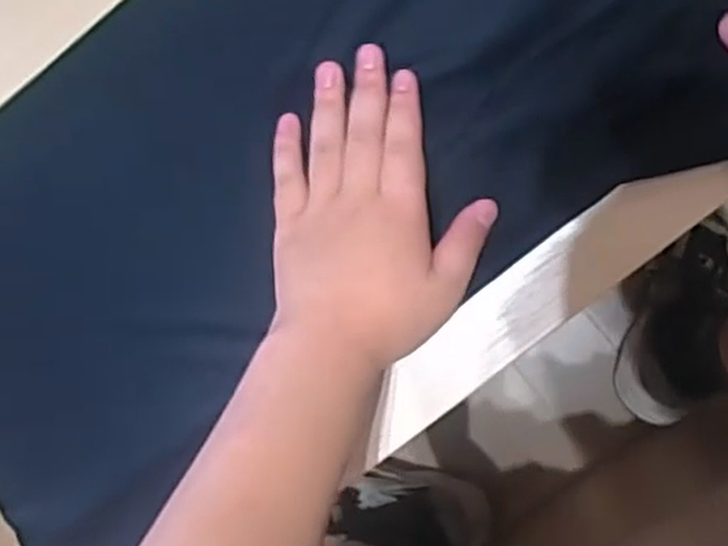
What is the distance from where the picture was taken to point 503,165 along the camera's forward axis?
437 millimetres

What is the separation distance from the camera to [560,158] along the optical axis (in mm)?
433

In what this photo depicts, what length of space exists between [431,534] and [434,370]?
47.4cm

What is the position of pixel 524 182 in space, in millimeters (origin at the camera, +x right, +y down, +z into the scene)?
(90, -51, 436)

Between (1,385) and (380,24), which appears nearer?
(380,24)

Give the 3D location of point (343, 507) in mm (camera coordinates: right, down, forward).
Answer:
(-16, 250, 905)

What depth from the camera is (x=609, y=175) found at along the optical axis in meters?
0.431

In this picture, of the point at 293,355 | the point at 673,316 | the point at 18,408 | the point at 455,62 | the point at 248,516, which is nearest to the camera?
the point at 248,516

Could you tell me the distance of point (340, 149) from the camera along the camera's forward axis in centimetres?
44.2

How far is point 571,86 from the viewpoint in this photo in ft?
1.405

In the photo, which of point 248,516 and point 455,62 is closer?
point 248,516

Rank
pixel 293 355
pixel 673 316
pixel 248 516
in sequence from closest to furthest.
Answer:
pixel 248 516
pixel 293 355
pixel 673 316

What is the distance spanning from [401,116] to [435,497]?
571 mm

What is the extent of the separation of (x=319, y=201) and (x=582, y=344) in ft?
1.877

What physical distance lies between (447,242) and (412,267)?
0.027 m

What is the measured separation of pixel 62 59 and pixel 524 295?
301 mm

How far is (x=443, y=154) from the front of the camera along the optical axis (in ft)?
1.448

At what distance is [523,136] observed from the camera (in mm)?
436

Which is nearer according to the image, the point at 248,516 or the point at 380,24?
the point at 248,516

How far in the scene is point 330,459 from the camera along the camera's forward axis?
0.376m

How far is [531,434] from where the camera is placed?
95.0 centimetres

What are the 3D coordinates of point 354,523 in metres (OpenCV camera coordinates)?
(-0.003, 0.264, 0.896)

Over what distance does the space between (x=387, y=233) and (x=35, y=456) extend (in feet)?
0.879
